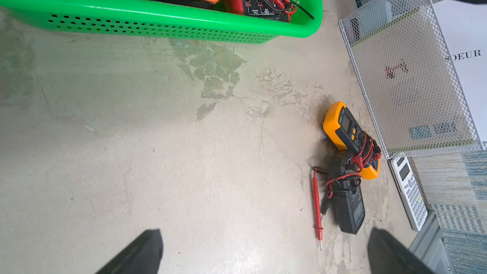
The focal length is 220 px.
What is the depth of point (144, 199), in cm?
21.9
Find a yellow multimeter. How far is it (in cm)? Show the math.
Pixel: (344, 131)
Endpoints: (328, 110), (379, 172)
Size in the image = √((379 − 328)² + (172 − 110)²) = 80 px
Real size ≈ 14.2 cm
Depth = focal length × real size ÷ size in the image = 220 × 14.2 ÷ 80 = 39.0 cm
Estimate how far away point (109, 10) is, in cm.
15.3
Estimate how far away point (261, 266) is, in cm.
27.7
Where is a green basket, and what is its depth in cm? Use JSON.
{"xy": [53, 8], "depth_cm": 13.7}
